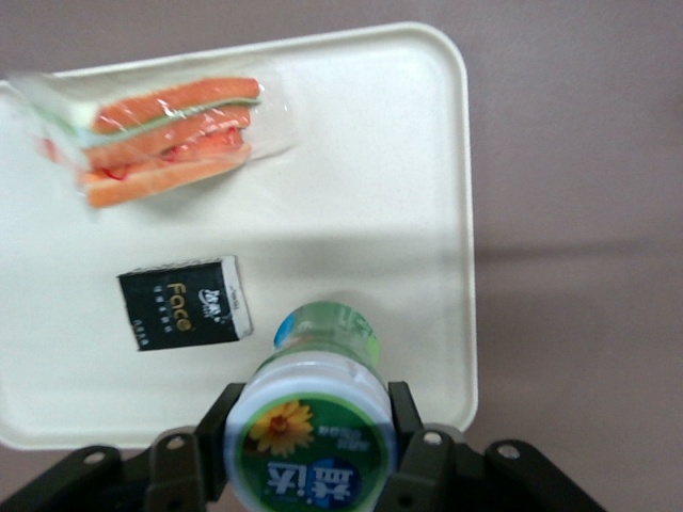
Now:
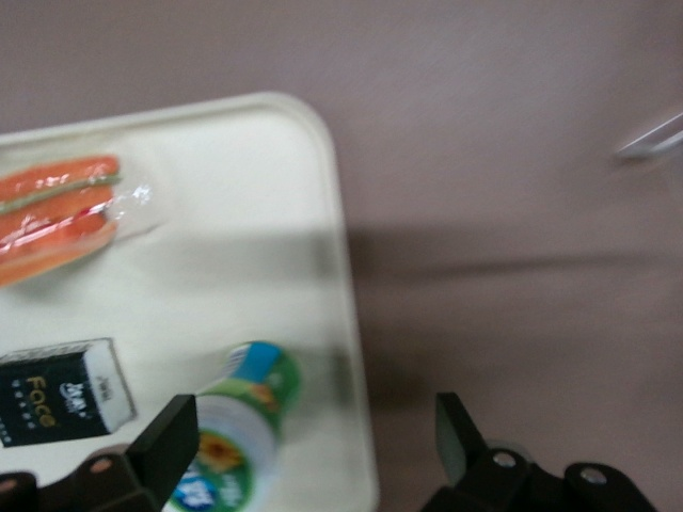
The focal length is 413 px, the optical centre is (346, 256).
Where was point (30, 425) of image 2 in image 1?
[167, 328]
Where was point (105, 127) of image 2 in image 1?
[248, 52]
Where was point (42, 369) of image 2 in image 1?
[182, 276]
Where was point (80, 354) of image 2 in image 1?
[218, 263]
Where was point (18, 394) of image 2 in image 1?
[159, 298]
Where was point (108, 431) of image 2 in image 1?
[237, 337]
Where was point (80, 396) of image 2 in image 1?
[216, 302]
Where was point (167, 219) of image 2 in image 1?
[300, 141]
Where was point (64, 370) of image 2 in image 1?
[203, 277]
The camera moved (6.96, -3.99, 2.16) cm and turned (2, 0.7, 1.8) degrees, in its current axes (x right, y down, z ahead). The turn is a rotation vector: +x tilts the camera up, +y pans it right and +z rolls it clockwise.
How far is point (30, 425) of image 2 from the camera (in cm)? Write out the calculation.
Match in image 1: (167, 328)
Lens distortion: small
Without the rotation = (167, 328) rotated by (-2, -0.7, -1.8) degrees = (162, 349)
Disparity in x = 162 - 30 = 132 px
Pixels from centre = 162 - 346 = -184 px
Depth = (focal length * move right - pixels from centre * move ahead) / disparity = (413 * 6.96 - (-184) * 2.16) / 132 = (2874.48 - (-397.44)) / 132 = 3271.92 / 132 = 24.8 cm
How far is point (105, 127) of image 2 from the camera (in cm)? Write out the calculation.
Match in image 1: (248, 52)
Lens distortion: small
Without the rotation = (248, 52) rotated by (-2, -0.7, -1.8) degrees = (238, 72)
Disparity in x = 238 - 105 = 133 px
Pixels from centre = 238 - 346 = -108 px
Depth = (focal length * move right - pixels from centre * move ahead) / disparity = (413 * 6.96 - (-108) * 2.16) / 133 = (2874.48 - (-233.28)) / 133 = 3107.76 / 133 = 23.4 cm
